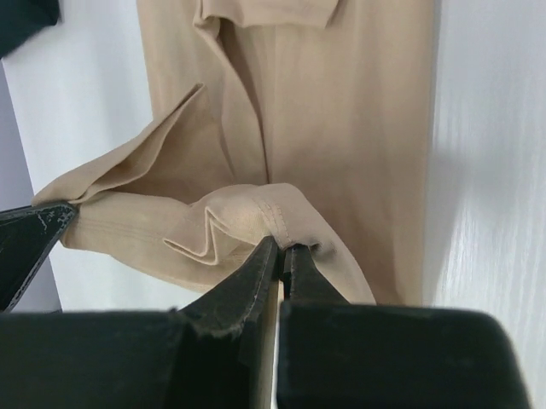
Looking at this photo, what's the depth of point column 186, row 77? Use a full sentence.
Seen from the camera, point column 186, row 77 lies at a depth of 31 cm.
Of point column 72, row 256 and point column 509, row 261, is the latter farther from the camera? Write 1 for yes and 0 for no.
0
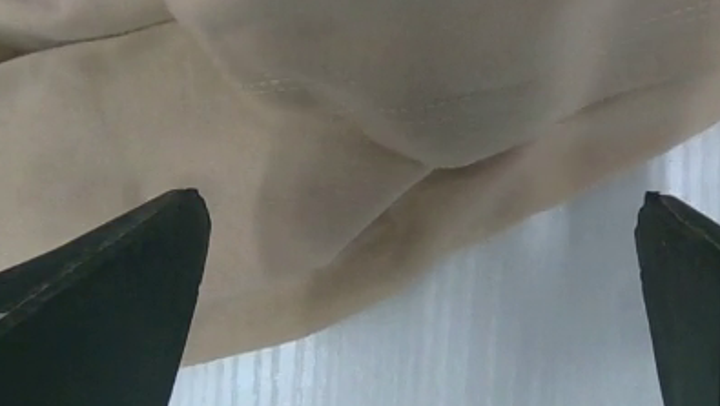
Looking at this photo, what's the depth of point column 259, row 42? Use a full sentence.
Seen from the camera, point column 259, row 42 lies at a depth of 14 cm.
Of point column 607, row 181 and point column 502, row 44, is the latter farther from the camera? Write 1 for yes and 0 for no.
0
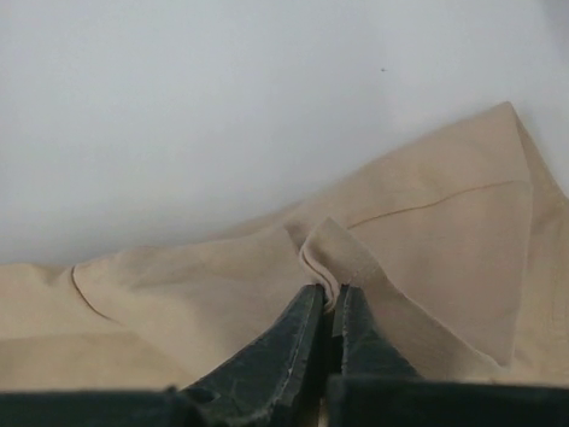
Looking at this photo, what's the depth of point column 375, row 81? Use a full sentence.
Seen from the camera, point column 375, row 81 lies at a depth of 31 cm.
